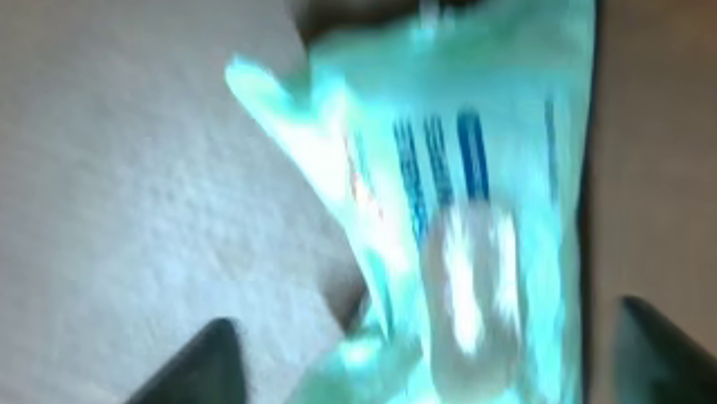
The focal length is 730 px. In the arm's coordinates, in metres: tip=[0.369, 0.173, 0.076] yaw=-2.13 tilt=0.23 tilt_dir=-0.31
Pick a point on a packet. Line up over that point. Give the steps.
Packet: pixel (440, 223)
Going straight down, the gripper lands at: (424, 238)
Gap right in the picture: about 0.003 m
Gap up in the picture: about 0.003 m
Picture right, in the arm's axes = (cos(yaw), sin(yaw)) = (cos(-2.13), sin(-2.13)) = (-0.531, -0.848)
Picture up, in the arm's axes = (-sin(yaw), cos(yaw)) = (0.848, -0.531)
Move = gap right * picture right + gap up * picture up = 0.003 * (-0.531, -0.848) + 0.003 * (0.848, -0.531) = (0.001, -0.004) m
Target = tip + move = (0.369, 0.173) + (0.001, -0.004) = (0.370, 0.169) m
Distance to move = sqrt(0.001^2 + (-0.004)^2) = 0.004 m
Lined up to begin with (within 0.02 m)? 0.004 < 0.02, so yes
